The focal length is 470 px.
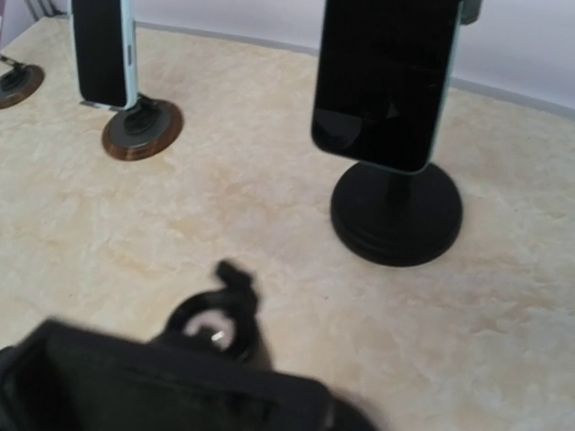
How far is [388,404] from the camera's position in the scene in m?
0.302

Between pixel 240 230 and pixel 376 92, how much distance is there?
20.1 cm

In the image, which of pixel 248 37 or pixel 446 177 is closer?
pixel 446 177

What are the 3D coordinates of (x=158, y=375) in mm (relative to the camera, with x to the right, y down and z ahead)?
(-25, 31, 87)

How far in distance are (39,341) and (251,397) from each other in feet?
0.170

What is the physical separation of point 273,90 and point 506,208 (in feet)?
0.914

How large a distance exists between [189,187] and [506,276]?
11.53 inches

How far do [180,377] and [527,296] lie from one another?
32.7cm

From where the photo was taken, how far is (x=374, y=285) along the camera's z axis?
0.358 m

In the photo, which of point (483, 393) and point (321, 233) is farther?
point (321, 233)

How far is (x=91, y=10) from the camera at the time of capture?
0.389 metres

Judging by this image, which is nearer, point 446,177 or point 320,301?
point 320,301

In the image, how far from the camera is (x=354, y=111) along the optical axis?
25.1 cm

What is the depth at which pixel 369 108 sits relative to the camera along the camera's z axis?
0.808 feet

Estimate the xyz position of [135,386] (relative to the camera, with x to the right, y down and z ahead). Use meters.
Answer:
(-0.032, 0.036, 0.091)

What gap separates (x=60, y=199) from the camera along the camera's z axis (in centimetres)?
45.2

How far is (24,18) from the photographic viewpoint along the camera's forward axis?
0.742m

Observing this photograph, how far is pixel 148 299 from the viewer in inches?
14.61

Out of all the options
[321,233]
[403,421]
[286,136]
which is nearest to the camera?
[403,421]

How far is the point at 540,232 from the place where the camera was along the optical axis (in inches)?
14.50

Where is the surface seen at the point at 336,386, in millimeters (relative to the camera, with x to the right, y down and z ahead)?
(34, 119, 314)

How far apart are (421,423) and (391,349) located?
0.187 ft

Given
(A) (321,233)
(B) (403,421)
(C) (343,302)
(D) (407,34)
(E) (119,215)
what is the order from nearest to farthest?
1. (D) (407,34)
2. (B) (403,421)
3. (C) (343,302)
4. (A) (321,233)
5. (E) (119,215)
